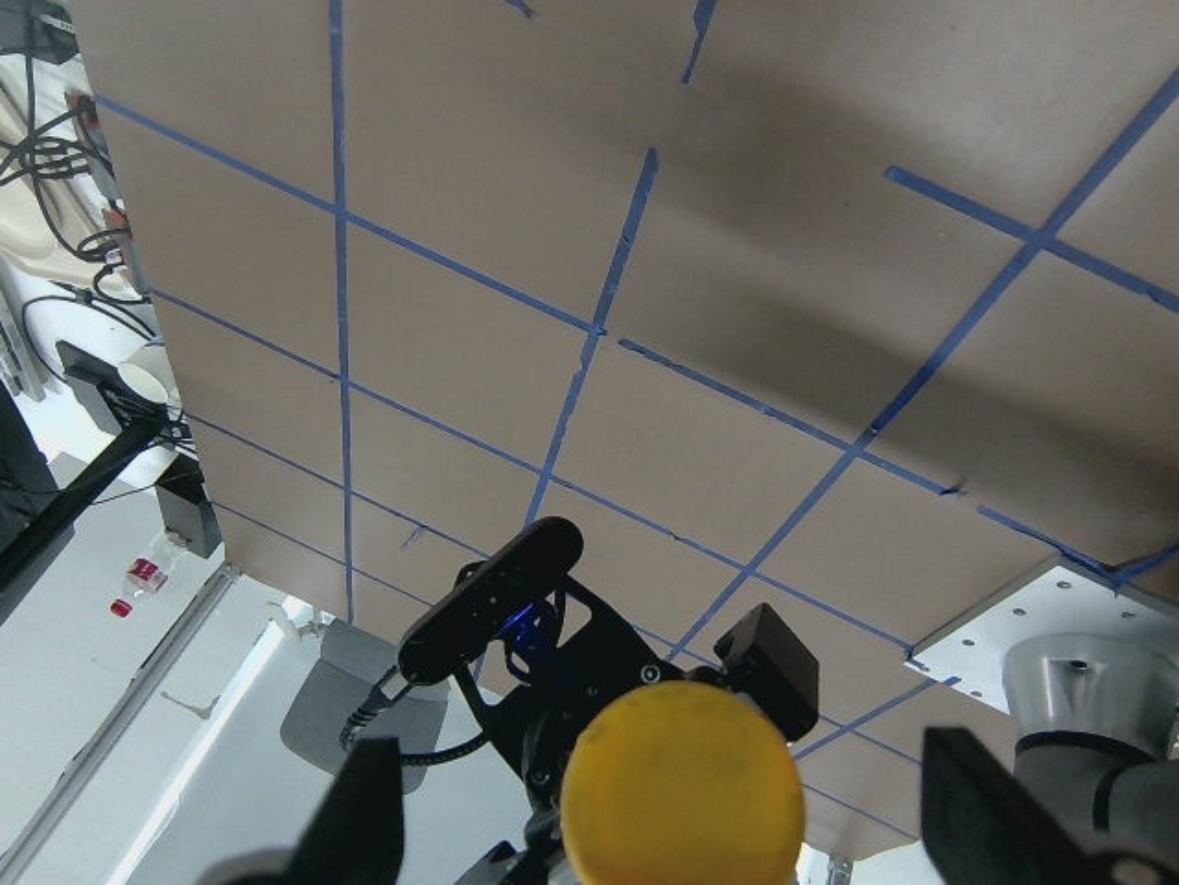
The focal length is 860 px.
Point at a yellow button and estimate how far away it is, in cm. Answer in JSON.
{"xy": [682, 791], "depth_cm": 21.0}
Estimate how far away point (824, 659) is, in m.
0.993
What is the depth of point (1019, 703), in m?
0.786
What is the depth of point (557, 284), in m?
0.700
